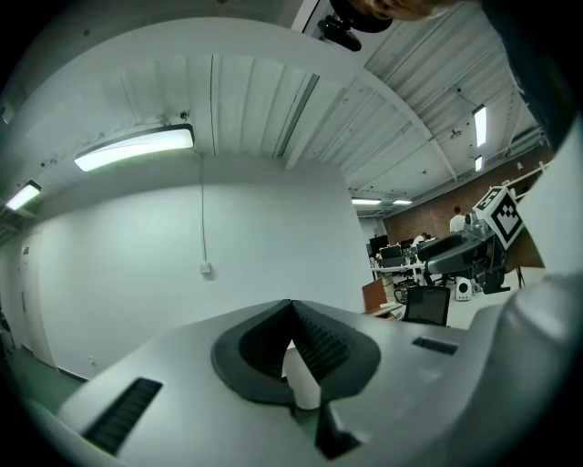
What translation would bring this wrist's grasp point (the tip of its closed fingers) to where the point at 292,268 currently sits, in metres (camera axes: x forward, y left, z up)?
(1.287, -0.013, -0.303)

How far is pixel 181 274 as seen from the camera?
101.5cm

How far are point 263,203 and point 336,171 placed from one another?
4.499 ft

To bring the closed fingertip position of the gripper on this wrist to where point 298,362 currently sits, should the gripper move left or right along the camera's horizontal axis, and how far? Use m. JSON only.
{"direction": "right", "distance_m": 0.041}

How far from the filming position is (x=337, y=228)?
174.7 cm

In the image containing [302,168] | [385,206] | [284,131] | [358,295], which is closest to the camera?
[284,131]

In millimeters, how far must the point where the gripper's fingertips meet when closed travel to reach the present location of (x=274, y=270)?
1265

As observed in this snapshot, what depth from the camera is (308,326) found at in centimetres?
8.4

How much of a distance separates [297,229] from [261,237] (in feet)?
1.35

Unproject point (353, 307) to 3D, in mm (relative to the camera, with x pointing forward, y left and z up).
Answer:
(1541, -802, -938)

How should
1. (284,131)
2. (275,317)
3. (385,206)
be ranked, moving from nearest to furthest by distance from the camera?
(275,317)
(284,131)
(385,206)

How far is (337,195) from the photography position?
6.255 feet

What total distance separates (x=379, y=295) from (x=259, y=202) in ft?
6.76

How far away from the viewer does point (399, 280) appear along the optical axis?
148.09 inches

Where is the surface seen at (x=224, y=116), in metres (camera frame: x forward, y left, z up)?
(1.004, 0.634, 1.131)

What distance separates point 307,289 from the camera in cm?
139.1

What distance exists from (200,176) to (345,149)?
1.98 m

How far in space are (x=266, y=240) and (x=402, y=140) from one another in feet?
8.41

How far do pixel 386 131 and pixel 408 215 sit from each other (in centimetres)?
511.4

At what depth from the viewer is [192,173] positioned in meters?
1.26

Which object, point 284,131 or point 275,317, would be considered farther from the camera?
point 284,131

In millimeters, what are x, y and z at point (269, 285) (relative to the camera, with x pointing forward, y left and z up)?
(1271, 208, -490)

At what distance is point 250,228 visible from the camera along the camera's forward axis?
1346 millimetres

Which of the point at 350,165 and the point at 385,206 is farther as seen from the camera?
the point at 385,206

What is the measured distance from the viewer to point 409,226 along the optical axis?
15.936 ft

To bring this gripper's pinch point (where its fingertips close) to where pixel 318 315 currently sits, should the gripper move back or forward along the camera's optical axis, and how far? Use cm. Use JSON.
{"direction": "back", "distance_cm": 2.5}

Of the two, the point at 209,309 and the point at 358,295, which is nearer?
the point at 209,309
